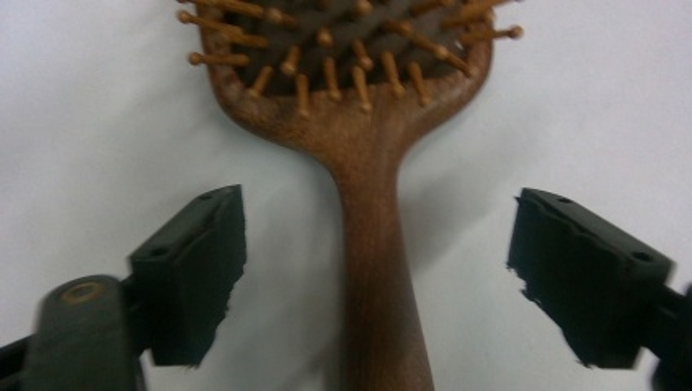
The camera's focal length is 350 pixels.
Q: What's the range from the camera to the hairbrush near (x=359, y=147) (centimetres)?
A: About 9.5 cm from the camera.
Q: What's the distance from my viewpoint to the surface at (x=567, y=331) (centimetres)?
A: Around 7.5 cm.
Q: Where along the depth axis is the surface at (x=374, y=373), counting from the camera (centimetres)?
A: 10.3 cm from the camera.
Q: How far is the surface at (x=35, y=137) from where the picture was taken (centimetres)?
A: Roughly 10.7 cm.
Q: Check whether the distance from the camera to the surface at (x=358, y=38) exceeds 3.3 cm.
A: yes
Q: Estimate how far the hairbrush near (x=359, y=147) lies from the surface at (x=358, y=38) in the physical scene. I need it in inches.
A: The distance is about 1.1 in.
